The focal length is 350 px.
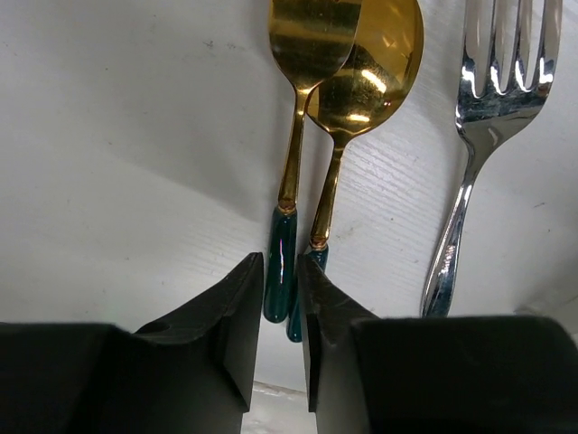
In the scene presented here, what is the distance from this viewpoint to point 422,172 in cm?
14.0

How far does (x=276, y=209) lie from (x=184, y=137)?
0.149 feet

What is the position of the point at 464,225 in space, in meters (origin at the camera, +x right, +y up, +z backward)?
(0.078, -0.002, -0.159)

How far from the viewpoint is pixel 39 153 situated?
136 millimetres

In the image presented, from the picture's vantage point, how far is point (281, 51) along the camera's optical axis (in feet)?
0.339

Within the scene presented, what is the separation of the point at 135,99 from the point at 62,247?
3.65 inches

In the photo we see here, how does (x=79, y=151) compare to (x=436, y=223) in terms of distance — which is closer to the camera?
(x=79, y=151)

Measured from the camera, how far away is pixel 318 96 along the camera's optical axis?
4.40 inches

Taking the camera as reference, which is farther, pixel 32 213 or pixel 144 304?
pixel 144 304

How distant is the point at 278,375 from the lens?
256mm

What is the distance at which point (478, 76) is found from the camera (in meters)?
0.107

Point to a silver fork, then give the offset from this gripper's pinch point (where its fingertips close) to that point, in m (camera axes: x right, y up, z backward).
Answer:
[492,124], offset (0.072, 0.048, 0.035)

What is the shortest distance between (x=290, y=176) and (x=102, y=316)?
6.02 inches

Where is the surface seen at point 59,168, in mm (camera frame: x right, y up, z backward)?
(-93, 21, -140)

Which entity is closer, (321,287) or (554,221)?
(321,287)

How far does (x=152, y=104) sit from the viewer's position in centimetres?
12.3

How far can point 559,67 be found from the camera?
113 mm

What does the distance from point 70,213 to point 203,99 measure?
0.085 m
